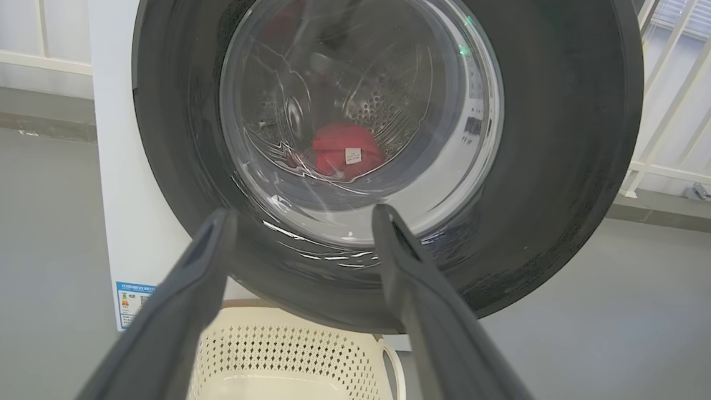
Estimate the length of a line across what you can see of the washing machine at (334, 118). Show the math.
True size ≈ 50.4 cm
Endpoints: (96, 118), (639, 118)
Size in the image = 639 - 96 = 543 px
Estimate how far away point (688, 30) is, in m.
1.027
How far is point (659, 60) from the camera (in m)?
1.059
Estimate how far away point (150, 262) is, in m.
0.481
